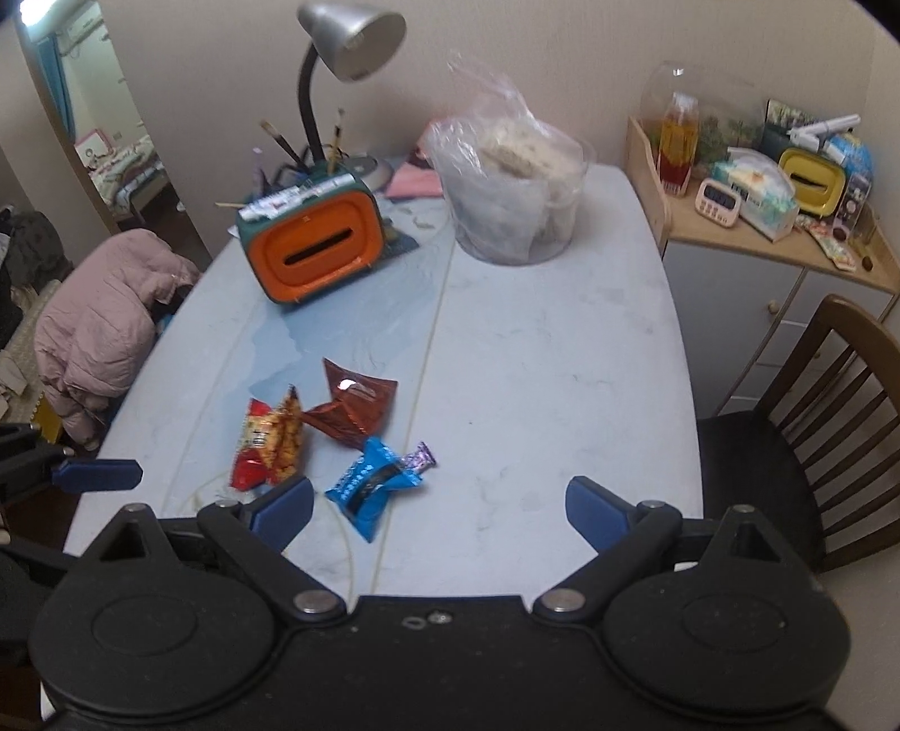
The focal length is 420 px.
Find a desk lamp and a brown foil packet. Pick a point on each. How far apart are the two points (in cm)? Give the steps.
Desk lamp: at (349, 34), depth ≈ 42.1 cm
Brown foil packet: at (351, 408), depth ≈ 41.2 cm
Offset in the image plane ≈ 51.3 cm
Depth offset = 42.1 - 41.2 = 0.9 cm
Straight-line distance = √(offset in the image plane² + depth offset²) = √(51.3² + 0.9²) = 51.3 cm
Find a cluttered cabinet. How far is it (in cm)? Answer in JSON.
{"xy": [756, 240], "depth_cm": 52.7}
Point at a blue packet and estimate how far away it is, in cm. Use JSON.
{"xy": [372, 482], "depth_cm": 37.7}
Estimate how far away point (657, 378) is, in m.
0.440
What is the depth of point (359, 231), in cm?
54.2
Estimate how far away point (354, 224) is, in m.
0.530
